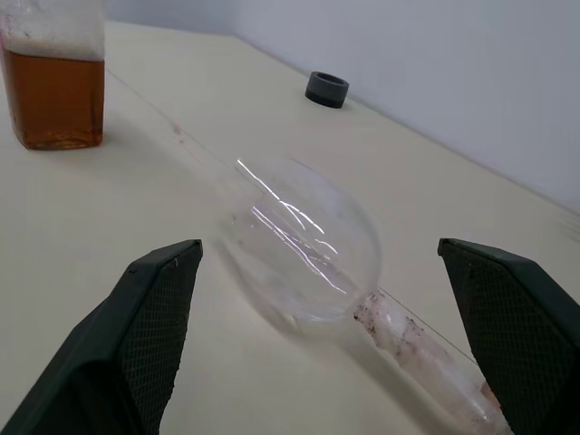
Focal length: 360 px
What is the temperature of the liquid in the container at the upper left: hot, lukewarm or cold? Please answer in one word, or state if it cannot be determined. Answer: Indeterminable
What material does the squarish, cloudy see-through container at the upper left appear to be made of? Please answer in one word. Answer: Plastic
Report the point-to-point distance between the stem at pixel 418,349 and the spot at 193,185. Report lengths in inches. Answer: 7.5 inches.
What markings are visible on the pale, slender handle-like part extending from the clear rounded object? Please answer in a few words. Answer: Irregular reddish blotches
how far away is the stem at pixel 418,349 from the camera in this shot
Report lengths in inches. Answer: 7.1 inches.
